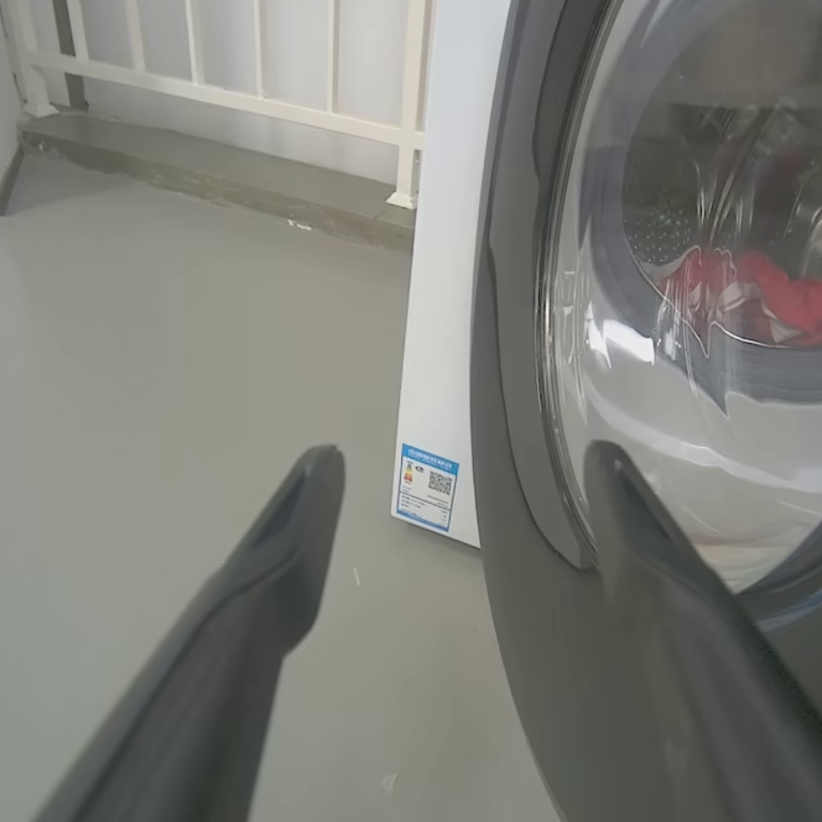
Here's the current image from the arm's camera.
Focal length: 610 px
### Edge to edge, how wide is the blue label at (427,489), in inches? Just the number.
3

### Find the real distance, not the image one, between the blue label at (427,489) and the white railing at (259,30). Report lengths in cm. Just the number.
110

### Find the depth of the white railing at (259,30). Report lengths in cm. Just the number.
127

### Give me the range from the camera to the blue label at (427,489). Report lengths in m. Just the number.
0.69

